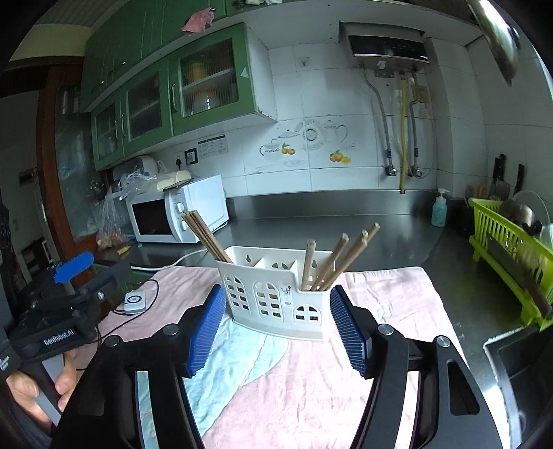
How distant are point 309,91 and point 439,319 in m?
1.00

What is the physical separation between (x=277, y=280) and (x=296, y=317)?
7.6 centimetres

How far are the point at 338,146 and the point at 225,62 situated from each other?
620mm

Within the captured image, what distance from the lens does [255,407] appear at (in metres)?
0.22

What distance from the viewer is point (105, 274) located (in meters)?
0.12

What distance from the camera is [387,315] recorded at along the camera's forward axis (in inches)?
13.68

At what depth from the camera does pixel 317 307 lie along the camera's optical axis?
0.30m

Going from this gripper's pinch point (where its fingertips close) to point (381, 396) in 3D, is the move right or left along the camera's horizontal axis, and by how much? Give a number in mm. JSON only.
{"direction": "right", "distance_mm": 31}

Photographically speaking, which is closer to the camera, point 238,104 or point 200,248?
point 238,104

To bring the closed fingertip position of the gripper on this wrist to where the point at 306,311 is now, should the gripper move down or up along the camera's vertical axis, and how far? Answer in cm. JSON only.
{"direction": "down", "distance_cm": 8.2}

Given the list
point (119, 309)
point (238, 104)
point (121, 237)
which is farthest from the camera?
point (121, 237)

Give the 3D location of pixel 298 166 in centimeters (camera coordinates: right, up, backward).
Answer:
(10.9, 32.8, -97.9)

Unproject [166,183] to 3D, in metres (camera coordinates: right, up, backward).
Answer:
(-0.511, 0.241, -0.886)

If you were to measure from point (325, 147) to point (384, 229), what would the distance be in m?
0.46

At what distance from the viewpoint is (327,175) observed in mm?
963

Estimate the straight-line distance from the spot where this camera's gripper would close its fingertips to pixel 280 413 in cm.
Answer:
21.6

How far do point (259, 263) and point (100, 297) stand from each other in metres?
0.28

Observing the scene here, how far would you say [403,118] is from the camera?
2.304 ft

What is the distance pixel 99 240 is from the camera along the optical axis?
0.92 m

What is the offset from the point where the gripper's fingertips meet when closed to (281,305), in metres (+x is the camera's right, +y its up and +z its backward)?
(0.008, -0.073, -0.192)

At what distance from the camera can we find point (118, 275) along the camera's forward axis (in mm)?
129

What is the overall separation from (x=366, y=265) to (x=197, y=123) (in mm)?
757

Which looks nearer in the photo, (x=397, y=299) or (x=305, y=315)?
(x=305, y=315)

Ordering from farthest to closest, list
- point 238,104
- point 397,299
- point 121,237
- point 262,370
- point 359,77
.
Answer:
point 121,237
point 359,77
point 238,104
point 397,299
point 262,370

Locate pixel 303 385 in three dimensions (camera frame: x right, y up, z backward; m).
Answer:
(0.039, -0.217, -0.249)

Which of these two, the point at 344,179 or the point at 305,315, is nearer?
the point at 305,315

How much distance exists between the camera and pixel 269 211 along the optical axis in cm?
108.1
